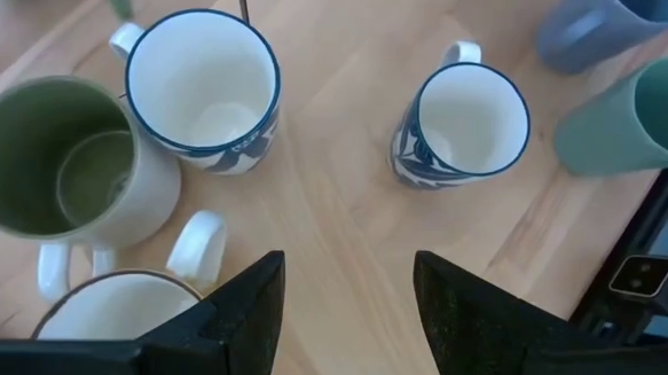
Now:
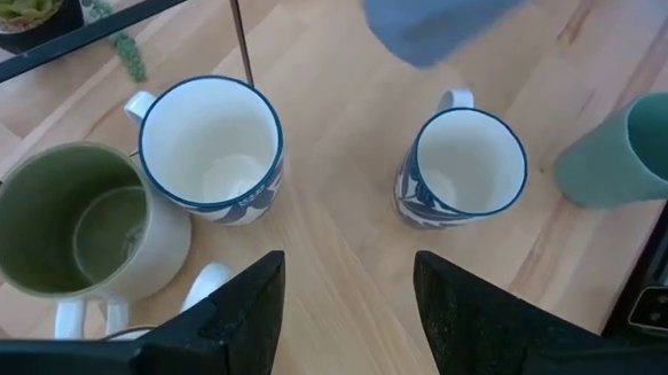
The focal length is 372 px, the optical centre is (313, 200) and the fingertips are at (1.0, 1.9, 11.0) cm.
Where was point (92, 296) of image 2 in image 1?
[76, 240]
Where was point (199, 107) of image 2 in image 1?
[192, 44]
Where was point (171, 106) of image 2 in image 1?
[160, 40]
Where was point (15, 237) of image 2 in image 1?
out of view
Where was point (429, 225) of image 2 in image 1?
[424, 184]
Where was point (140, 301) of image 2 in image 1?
[127, 247]
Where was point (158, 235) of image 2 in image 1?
[146, 179]
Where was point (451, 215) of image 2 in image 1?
[448, 174]
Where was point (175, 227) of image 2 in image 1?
[164, 173]
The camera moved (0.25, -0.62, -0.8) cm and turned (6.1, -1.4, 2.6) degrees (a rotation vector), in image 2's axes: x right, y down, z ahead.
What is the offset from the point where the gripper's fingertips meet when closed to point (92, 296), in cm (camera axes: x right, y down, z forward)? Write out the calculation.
Same point in image 1: (76, 240)
Lens distortion: small
With the camera's turn undone = (76, 240) rotated by (-6.1, 1.4, -2.6) degrees = (87, 290)
Shift in y = 290 - 296 = -6 px, too small to triangulate
Depth by eye ~ 22.3 cm
Right of the camera ~ -13.4 cm
Down from the camera ~ 5.8 cm
Offset = (right, down, depth) - fingertips = (-13.4, 5.8, 22.3) - (1.0, 1.9, 11.0) = (-14.4, 3.9, 11.3) cm
Between the fingers? no
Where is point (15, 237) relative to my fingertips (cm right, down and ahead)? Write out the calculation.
Same point in image 1: out of view, so can't triangulate
Depth by eye ~ 23.1 cm
Right of the camera ~ -18.8 cm
Down from the camera ~ 2.4 cm
Offset = (right, down, depth) - fingertips = (-18.8, 2.4, 23.1) - (1.0, 1.9, 11.0) = (-19.8, 0.5, 12.1) cm
Between the fingers? no
